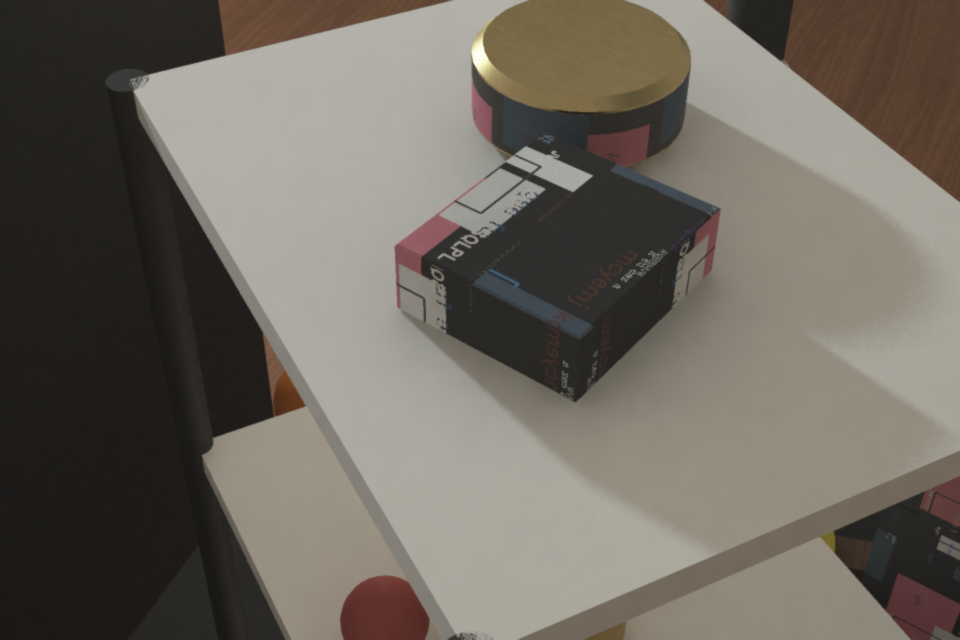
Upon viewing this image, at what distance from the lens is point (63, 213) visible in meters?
1.19

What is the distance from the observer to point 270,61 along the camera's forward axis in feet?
1.94

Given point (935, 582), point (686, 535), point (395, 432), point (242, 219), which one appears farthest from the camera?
point (935, 582)

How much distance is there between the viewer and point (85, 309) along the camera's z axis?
1265mm

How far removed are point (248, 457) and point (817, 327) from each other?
35.2 centimetres

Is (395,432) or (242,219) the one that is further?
(242,219)

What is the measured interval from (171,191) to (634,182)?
941mm

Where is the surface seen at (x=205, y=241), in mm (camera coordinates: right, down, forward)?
(-284, -81, 1436)

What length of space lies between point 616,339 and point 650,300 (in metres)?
0.02

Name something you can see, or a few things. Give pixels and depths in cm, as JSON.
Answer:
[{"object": "can", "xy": [581, 78], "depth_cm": 51.7}]

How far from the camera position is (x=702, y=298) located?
47.7 cm

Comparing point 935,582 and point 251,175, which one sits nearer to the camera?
point 251,175

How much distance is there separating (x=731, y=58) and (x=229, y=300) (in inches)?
39.58

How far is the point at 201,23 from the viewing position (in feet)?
4.32

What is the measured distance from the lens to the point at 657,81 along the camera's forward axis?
0.52 metres

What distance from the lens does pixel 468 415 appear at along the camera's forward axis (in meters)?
0.43

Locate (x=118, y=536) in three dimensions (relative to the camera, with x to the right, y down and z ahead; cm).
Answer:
(-37.3, 22.4, 143.3)

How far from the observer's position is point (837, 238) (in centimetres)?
50.2
